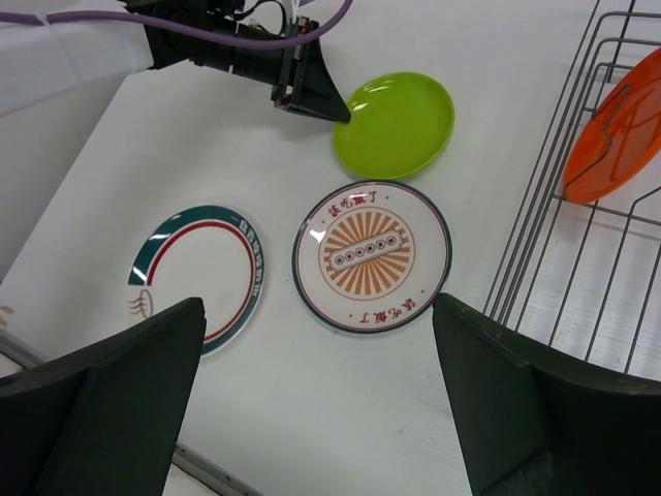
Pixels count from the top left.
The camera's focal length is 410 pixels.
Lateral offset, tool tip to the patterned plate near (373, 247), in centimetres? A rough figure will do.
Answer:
5 right
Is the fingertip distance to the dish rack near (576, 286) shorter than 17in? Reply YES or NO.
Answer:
YES
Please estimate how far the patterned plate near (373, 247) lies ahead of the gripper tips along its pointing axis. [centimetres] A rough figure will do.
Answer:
22
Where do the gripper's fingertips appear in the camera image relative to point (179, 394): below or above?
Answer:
above
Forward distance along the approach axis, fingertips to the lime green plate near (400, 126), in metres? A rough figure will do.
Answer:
0.36
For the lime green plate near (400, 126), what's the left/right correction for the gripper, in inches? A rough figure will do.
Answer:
4 right
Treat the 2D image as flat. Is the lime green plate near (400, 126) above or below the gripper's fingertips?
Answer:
above
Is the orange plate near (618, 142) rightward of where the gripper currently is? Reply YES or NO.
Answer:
YES
